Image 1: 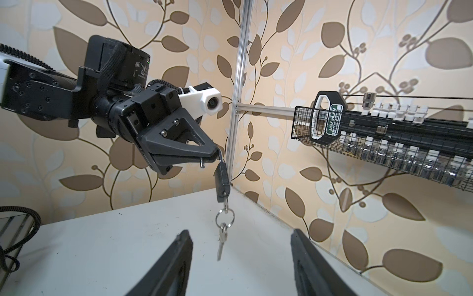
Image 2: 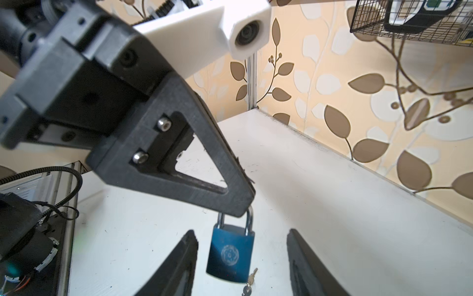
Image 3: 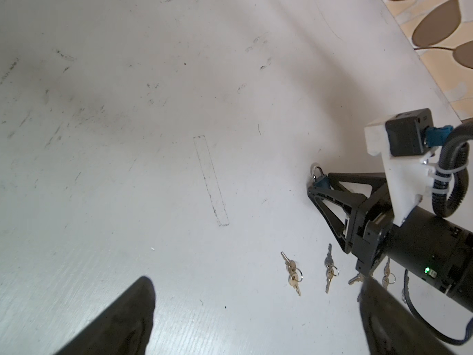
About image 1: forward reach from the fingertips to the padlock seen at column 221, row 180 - 7.7 cm
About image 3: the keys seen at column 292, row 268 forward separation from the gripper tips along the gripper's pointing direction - 13.3 cm
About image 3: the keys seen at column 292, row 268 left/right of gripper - right
